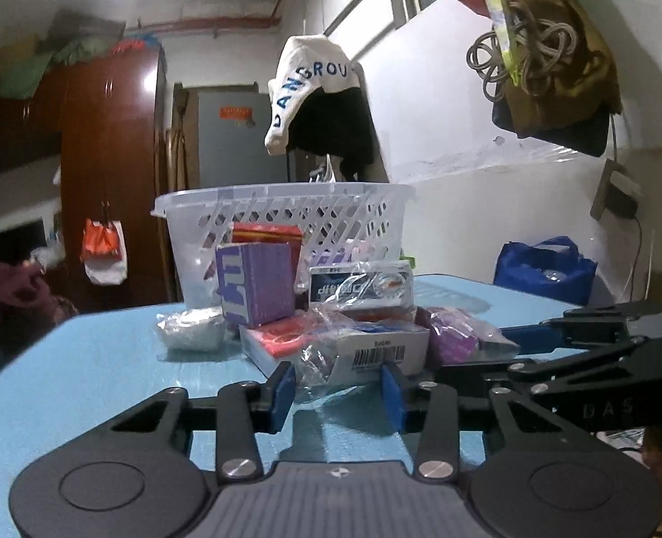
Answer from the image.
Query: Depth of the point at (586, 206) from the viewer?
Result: The camera is separated from the point at (586, 206) by 0.583 meters.
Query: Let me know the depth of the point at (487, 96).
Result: The point at (487, 96) is at a depth of 0.572 meters.
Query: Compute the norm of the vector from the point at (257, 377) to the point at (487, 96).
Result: distance from the point at (257, 377) to the point at (487, 96) is roughly 0.678 meters
